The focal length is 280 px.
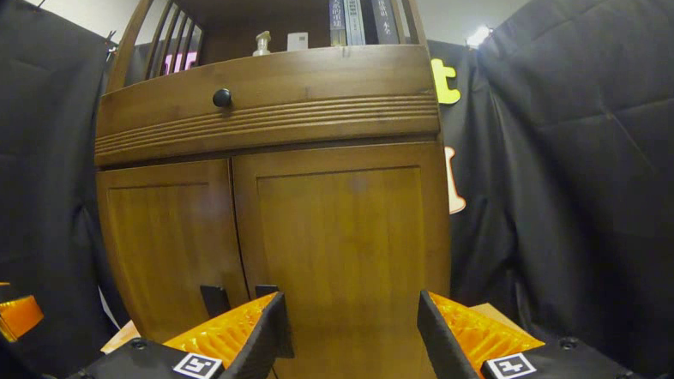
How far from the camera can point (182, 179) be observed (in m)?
0.34

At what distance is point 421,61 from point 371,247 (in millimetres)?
293

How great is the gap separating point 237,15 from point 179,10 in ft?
0.65

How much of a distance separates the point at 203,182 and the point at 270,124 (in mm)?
125

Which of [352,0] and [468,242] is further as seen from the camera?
[468,242]

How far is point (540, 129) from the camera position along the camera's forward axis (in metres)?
0.75

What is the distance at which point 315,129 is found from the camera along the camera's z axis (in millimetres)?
333

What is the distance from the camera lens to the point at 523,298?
828 mm

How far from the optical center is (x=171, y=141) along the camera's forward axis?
341 millimetres

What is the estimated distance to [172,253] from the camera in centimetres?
34.2

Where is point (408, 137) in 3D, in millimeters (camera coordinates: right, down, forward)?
(90, -74, 334)

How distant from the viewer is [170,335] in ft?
1.15

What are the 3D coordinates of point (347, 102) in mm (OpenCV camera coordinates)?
(13, -125, 332)

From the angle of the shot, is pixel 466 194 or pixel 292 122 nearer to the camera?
pixel 292 122

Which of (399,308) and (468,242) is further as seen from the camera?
(468,242)

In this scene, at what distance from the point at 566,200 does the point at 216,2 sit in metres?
1.31

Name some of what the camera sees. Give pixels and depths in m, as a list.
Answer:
- small bottle (262, 44): 0.533 m
- handles (215, 299): 0.319 m

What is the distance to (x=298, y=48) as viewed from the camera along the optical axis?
57.6 centimetres
